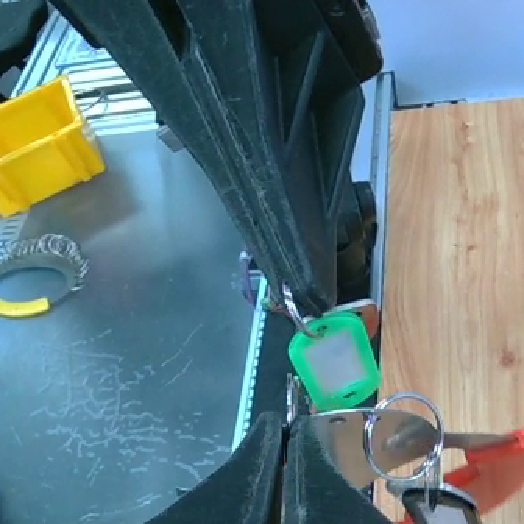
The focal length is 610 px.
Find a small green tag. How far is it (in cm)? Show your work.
Location: (334, 362)
Endpoints: (298, 374), (372, 349)
Span in pixels = √((372 − 298)² + (374 − 349)²) = 78 px
True span ≈ 2.0 cm
Distance = focal length × true span / span in pixels = 610 × 2.0 / 78 = 15.6 cm
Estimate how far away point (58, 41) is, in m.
0.983
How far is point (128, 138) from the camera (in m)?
0.819
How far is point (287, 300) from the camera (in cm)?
14.8
